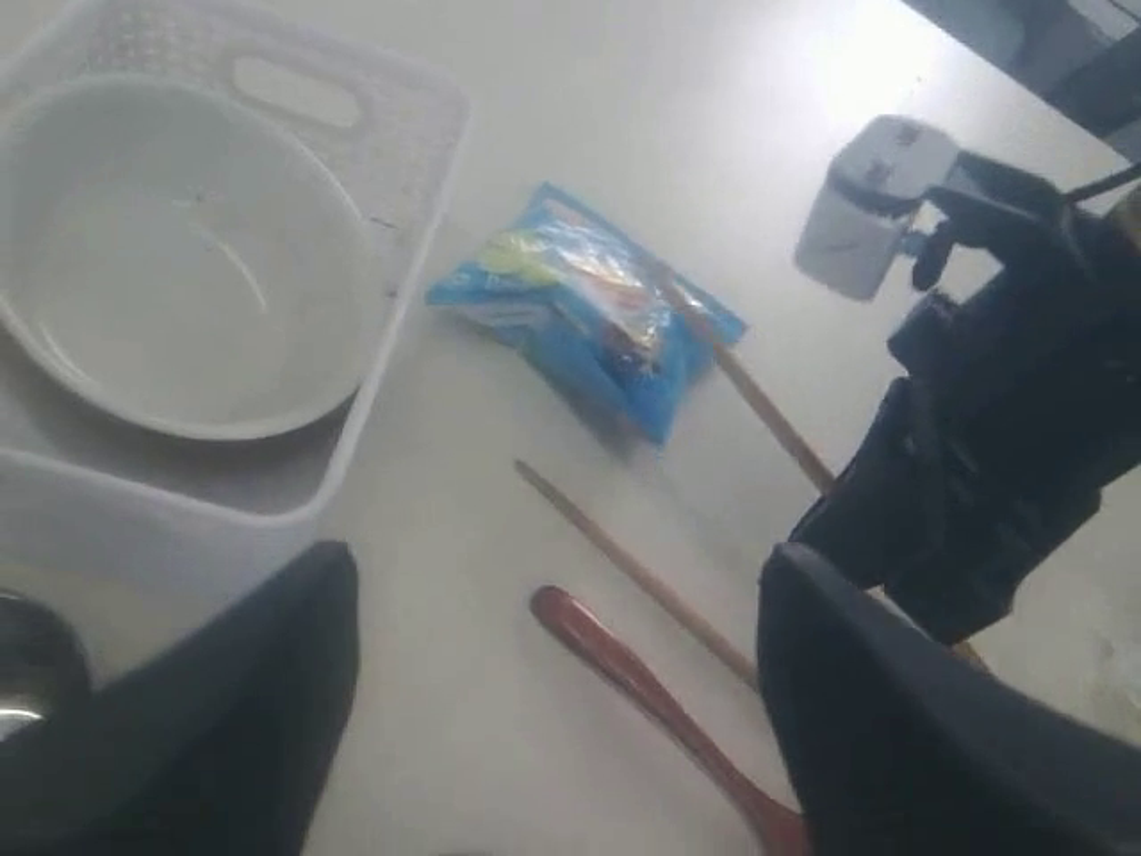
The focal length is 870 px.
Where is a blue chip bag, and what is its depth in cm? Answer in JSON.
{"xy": [560, 284], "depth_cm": 37.0}
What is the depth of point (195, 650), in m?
0.085
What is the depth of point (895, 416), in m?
0.295
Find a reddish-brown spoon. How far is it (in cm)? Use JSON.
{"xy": [560, 614], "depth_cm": 33.8}
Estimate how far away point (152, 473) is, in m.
0.307
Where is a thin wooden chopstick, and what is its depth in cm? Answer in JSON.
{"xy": [667, 598], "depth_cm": 36.3}
